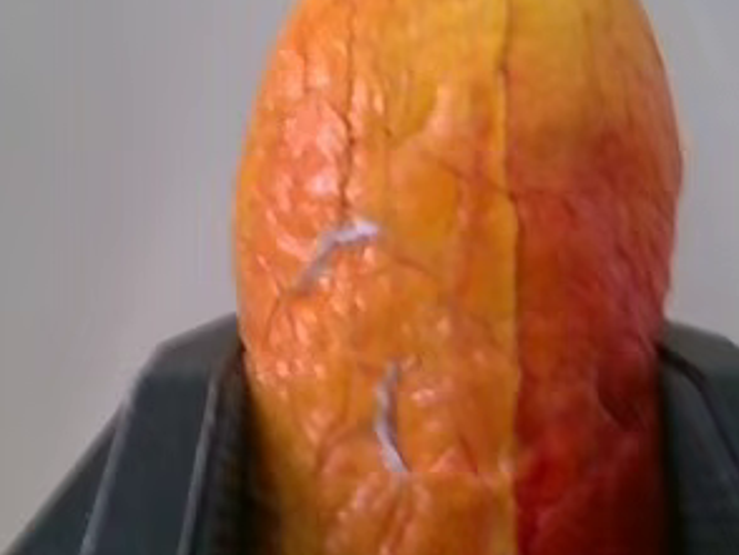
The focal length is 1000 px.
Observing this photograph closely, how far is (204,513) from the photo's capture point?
0.199 ft

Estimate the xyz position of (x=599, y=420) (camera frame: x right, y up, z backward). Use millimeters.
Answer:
(15, -10, -67)

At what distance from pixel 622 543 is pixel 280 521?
0.023m

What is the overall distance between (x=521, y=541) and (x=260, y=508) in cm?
1.9

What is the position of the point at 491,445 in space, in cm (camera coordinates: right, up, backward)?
(0.8, -1.1, -6.3)

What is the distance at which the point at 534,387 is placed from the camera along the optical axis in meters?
0.065

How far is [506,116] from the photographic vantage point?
2.82 inches

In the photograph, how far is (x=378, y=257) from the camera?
0.070 m

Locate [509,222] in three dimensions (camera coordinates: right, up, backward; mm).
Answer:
(10, 4, -68)

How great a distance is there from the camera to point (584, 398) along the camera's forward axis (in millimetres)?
67

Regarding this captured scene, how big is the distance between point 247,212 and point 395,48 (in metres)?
0.018

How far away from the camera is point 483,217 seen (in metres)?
0.069

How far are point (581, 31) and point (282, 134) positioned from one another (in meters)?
0.025

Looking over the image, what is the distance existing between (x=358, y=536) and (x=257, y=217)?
0.091 feet

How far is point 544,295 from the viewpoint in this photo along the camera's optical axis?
0.222 feet

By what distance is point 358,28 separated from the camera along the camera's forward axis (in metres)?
0.080

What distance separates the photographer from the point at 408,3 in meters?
0.079
